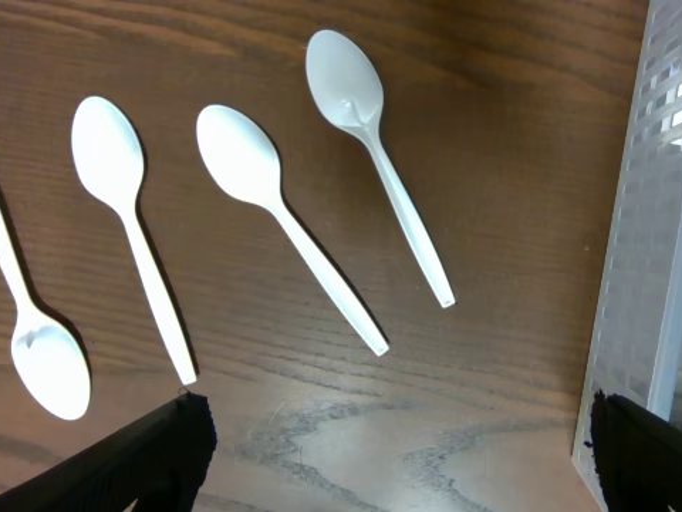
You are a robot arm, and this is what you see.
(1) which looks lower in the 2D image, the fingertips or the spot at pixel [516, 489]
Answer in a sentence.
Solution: The spot at pixel [516, 489] is lower in the 2D image.
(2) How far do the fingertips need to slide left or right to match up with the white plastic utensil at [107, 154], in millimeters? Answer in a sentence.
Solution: To line the gripper up with the white plastic utensil at [107, 154], it needs to move 161 millimeters left.
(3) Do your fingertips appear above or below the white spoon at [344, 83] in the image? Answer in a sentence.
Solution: In the image, the fingertips are below the white spoon at [344, 83].
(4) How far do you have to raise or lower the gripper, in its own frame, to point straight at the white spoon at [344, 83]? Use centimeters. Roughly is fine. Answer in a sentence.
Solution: The up/down offset of the white spoon at [344, 83] from the tool axis, in the tool frame, is 5 centimeters up.
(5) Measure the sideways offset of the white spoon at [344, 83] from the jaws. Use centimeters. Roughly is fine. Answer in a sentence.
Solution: Seen from the wrist camera, the white spoon at [344, 83] is offset from the fingertips by 3 centimeters left.
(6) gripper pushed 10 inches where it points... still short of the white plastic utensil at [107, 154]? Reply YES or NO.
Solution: NO
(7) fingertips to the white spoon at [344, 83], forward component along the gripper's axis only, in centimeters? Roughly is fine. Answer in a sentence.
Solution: In the pointing direction, the distance still to close between the jaws and the white spoon at [344, 83] is 20 centimeters.
